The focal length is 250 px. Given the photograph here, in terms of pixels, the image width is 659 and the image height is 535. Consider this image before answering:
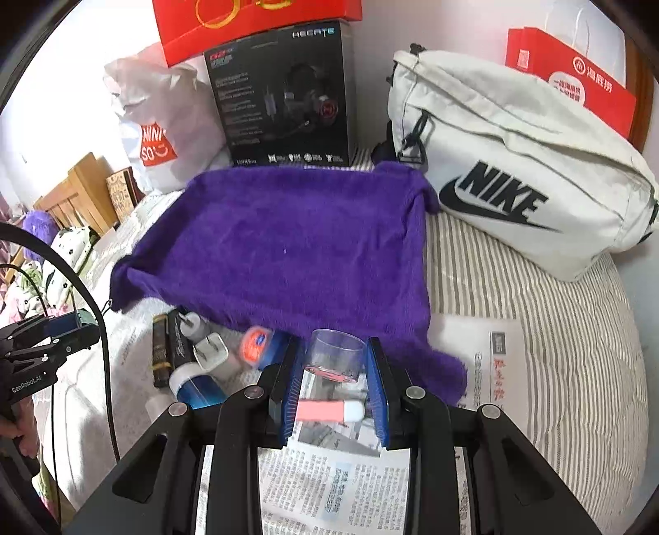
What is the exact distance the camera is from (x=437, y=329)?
7.71 inches

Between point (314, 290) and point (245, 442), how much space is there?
17.8 cm

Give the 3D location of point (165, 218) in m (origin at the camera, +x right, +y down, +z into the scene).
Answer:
(-0.236, -0.085, 0.287)

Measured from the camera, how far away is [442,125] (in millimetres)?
212

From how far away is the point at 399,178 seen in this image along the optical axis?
0.896ft

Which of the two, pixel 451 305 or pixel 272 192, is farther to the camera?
pixel 272 192

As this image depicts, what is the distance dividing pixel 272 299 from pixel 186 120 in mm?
322

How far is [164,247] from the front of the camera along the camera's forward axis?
0.280 m

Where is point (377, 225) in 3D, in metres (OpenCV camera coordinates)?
(0.047, -0.060, 0.272)

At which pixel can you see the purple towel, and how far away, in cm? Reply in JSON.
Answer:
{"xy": [288, 243], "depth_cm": 26.8}

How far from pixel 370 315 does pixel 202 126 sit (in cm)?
38.9

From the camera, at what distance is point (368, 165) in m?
0.373

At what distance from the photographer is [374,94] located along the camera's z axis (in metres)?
0.335

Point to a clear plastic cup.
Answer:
[335,357]

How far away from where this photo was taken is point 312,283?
233mm

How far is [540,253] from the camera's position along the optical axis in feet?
0.690

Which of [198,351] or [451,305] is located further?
[451,305]

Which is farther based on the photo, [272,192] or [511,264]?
[272,192]

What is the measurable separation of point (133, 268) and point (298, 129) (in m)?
0.298
